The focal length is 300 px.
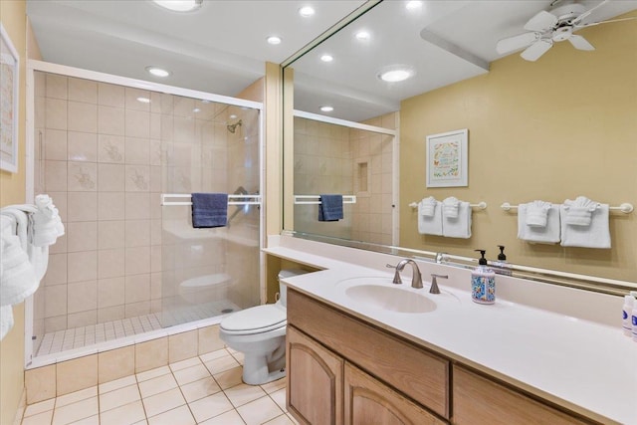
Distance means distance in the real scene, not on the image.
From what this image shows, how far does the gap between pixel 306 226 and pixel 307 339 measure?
4.16ft

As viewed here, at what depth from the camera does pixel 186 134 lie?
2738 mm

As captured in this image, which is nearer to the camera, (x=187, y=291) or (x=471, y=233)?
(x=471, y=233)

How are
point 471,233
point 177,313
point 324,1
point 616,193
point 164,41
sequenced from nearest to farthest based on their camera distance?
1. point 616,193
2. point 471,233
3. point 324,1
4. point 164,41
5. point 177,313

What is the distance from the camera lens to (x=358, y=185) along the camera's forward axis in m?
2.15

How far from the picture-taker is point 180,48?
2.21 metres

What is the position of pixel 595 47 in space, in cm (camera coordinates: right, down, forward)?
(99, -59, 107)

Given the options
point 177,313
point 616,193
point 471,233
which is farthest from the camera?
point 177,313

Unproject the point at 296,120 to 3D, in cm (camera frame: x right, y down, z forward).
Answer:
(-20, -81, 265)

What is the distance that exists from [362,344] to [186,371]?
160cm

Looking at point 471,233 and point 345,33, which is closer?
point 471,233

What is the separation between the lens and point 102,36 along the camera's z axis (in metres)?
1.98

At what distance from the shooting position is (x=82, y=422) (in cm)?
161

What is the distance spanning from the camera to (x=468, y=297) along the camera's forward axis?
4.16 ft

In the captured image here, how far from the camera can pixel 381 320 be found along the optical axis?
102cm

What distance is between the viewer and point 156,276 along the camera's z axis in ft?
9.62

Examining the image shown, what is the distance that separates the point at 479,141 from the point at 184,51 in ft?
6.98

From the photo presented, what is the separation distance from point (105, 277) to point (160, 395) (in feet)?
4.72

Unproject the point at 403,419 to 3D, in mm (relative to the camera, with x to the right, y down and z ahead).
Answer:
(269, 654, 944)

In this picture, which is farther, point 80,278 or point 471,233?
point 80,278

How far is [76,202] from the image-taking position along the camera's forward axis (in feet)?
8.52

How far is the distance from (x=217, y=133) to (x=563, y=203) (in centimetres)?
262

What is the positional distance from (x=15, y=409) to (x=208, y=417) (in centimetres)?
97
